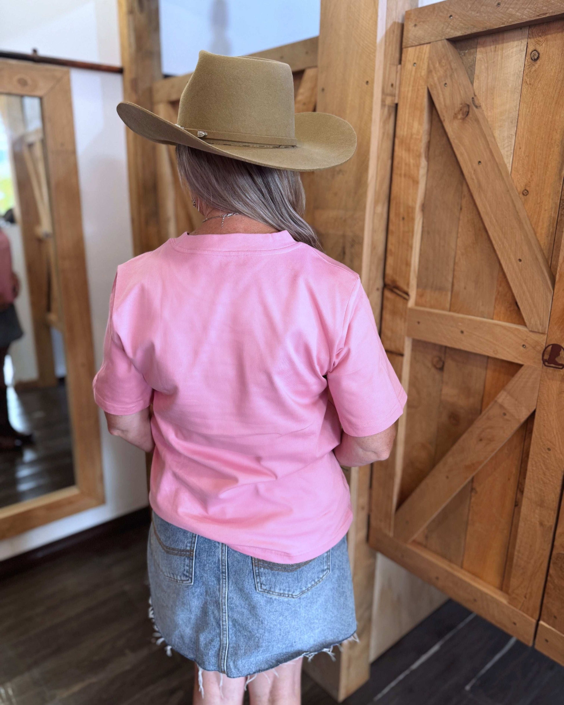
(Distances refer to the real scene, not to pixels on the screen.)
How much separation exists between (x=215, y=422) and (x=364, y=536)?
921mm

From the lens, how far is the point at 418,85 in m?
1.28

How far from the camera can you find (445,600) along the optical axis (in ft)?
7.20

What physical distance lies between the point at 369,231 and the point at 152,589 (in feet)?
3.36

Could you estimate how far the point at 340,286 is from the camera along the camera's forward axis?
0.93 meters

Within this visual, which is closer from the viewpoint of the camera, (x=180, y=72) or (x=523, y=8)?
(x=523, y=8)

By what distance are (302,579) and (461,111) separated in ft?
3.59

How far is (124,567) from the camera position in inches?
92.9

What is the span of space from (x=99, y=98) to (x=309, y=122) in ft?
4.35

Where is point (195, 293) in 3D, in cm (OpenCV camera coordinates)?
(-15, -10, 93)

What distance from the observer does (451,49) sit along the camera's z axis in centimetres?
121

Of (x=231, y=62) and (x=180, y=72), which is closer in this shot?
(x=231, y=62)

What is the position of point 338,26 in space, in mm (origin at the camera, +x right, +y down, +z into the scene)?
(139, -807, 1316)

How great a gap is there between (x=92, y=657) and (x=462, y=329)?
1707 millimetres

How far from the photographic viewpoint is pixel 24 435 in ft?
8.27

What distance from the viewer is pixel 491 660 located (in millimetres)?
1900

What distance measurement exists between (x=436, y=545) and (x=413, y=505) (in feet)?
0.46

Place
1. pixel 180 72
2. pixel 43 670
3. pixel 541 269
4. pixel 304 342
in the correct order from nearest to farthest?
pixel 304 342 < pixel 541 269 < pixel 43 670 < pixel 180 72

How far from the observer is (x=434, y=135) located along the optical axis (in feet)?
4.28

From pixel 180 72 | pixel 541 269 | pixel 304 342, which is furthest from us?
pixel 180 72

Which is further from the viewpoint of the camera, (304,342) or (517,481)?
(517,481)

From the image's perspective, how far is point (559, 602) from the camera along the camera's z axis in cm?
125

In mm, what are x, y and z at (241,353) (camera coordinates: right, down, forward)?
(-70, 2, 930)
